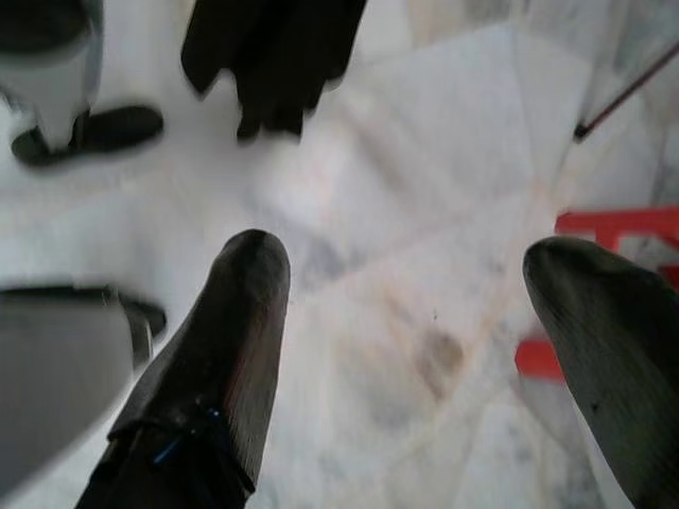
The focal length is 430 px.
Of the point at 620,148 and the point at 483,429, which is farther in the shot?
the point at 620,148

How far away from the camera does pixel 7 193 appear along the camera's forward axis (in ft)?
1.833

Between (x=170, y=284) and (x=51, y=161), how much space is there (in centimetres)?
22.1

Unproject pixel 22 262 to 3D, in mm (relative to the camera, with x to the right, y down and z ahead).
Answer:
(-416, 15, 557)

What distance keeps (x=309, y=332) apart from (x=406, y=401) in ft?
0.680

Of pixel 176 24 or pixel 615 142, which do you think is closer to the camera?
pixel 176 24

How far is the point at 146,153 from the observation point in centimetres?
61.6

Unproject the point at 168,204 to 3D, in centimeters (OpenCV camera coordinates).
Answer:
(-25.1, -6.7, 61.9)

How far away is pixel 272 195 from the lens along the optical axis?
0.672 m

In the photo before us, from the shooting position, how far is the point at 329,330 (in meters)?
0.686

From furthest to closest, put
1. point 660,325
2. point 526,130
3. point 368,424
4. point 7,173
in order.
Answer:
1. point 526,130
2. point 368,424
3. point 7,173
4. point 660,325

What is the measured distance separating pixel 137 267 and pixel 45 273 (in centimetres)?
11.2

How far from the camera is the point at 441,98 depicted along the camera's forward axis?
803mm

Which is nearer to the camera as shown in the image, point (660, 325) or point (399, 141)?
point (660, 325)

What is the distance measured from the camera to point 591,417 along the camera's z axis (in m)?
0.077

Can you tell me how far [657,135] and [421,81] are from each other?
0.599 meters

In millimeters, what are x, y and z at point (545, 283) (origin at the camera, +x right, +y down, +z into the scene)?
(43, 7, 90)

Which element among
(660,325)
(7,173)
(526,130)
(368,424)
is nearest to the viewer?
(660,325)

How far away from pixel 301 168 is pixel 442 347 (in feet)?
1.276

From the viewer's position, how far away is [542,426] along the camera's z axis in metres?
0.811

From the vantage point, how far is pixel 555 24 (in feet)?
2.968

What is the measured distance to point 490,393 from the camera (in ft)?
2.548

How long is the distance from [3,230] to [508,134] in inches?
33.10
